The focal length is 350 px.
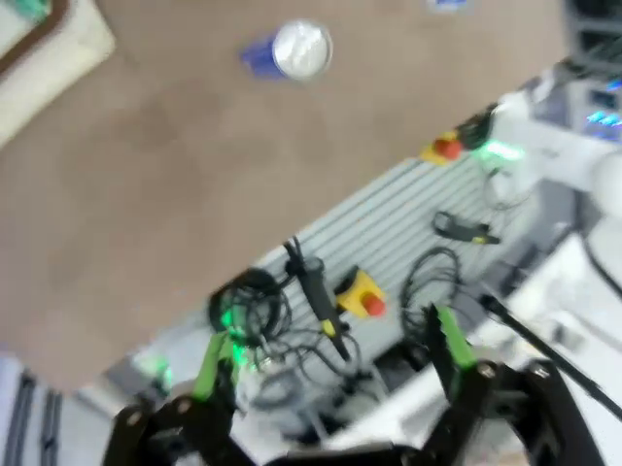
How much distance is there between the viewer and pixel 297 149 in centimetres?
43.2

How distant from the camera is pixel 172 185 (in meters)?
0.388

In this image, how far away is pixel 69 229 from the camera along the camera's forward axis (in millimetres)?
354

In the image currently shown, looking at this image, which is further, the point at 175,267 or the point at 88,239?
the point at 175,267

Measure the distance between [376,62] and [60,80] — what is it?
38.5 cm

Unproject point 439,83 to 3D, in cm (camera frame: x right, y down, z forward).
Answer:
(19.1, -23.4, 47.2)

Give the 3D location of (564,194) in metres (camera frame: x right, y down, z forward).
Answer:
(1.994, -0.352, 2.288)

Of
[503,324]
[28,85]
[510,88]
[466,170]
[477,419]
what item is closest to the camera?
[477,419]

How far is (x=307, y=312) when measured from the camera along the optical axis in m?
0.688

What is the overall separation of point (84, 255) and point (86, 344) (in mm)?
142

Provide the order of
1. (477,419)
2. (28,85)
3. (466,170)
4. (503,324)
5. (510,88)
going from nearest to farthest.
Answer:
1. (477,419)
2. (28,85)
3. (510,88)
4. (466,170)
5. (503,324)

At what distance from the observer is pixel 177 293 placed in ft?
1.460

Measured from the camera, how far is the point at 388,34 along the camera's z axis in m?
0.410

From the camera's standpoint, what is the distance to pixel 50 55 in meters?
0.263

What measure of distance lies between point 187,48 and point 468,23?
0.422 meters

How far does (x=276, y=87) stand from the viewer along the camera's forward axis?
389 mm

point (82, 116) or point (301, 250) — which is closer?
point (82, 116)

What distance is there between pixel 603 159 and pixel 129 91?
72.3 cm

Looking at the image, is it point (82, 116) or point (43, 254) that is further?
point (43, 254)

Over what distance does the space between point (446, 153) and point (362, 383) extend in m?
0.631

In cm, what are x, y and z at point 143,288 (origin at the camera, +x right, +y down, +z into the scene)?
(-22.1, 6.5, 42.3)

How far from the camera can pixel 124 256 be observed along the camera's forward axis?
1.303 ft

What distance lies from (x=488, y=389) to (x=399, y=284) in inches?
28.72
